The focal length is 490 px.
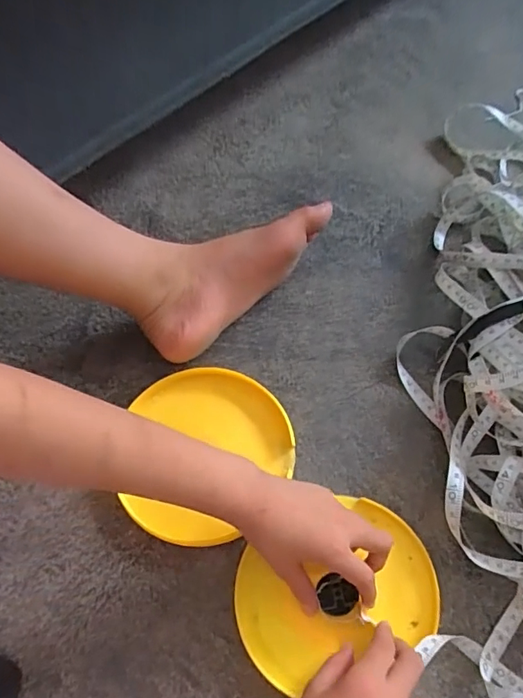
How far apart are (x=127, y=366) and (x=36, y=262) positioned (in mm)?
145

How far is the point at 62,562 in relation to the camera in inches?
14.90

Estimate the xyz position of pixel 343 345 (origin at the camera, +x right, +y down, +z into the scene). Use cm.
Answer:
(7.8, 0.1, 45.6)

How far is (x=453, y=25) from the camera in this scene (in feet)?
2.038

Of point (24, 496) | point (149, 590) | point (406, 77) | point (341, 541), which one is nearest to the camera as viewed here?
point (341, 541)

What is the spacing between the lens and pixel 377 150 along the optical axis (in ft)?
1.860

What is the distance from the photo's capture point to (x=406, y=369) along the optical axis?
1.424 ft

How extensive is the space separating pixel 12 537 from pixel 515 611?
15.89 inches

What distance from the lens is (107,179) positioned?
57.3cm

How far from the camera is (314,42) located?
1.968 ft

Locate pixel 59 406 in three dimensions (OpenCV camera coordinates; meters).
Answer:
(-0.103, 0.032, 0.253)

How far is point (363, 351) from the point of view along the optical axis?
0.450 m

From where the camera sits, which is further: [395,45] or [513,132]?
[395,45]

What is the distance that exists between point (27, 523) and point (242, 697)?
22.3cm

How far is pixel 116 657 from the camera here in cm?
33.9

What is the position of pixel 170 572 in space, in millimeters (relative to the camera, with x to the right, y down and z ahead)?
(-72, 178, 365)

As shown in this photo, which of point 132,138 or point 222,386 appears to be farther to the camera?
point 132,138

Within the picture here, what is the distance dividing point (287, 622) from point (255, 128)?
1.716ft

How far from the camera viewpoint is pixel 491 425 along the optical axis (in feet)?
1.243

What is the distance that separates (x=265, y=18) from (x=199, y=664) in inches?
23.35

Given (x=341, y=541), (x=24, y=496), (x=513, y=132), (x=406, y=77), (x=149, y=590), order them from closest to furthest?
(x=341, y=541), (x=149, y=590), (x=24, y=496), (x=513, y=132), (x=406, y=77)
